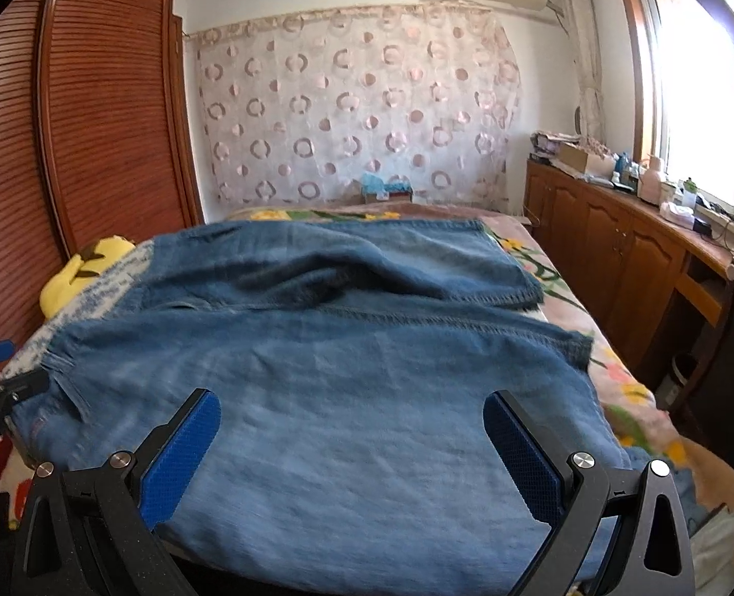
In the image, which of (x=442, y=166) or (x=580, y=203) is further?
(x=442, y=166)

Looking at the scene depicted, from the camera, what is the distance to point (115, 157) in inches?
34.81

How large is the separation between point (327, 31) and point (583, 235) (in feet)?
6.81

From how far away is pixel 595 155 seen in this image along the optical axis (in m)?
1.33

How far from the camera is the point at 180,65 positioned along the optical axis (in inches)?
44.51

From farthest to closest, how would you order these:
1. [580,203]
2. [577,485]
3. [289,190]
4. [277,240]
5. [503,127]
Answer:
[289,190], [503,127], [580,203], [277,240], [577,485]

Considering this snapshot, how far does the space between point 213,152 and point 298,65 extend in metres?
0.93

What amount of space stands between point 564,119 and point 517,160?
0.54 metres

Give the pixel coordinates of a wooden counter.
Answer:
(637, 261)

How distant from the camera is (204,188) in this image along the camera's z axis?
230.8 cm

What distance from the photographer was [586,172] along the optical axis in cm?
138.5

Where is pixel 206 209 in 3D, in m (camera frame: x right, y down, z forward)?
(-1.300, -0.733, 2.390)

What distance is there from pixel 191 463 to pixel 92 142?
1.27 m

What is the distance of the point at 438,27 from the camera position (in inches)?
64.79

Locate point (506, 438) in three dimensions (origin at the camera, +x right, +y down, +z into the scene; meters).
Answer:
(0.046, 0.045, 0.093)

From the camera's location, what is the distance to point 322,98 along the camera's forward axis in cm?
196.0

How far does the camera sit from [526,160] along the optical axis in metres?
2.00

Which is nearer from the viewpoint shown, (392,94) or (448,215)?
(448,215)
